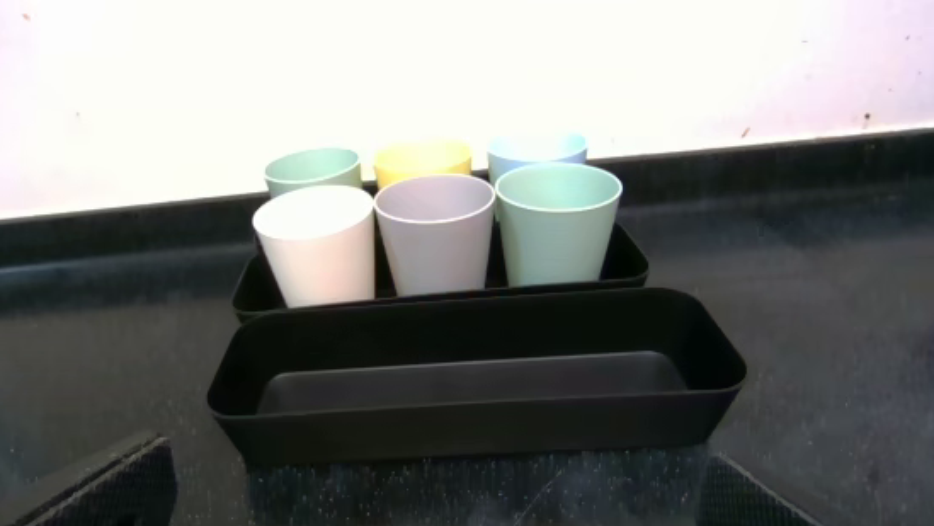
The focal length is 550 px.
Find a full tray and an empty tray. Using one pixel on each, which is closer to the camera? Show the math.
Full tray: at (633, 261), depth ≈ 35.4 cm
Empty tray: at (468, 424), depth ≈ 26.8 cm
Compare the depths: 26.8 < 35.4
Closer: empty tray
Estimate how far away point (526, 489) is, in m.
0.268
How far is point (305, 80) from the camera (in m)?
0.459
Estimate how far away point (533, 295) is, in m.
0.319
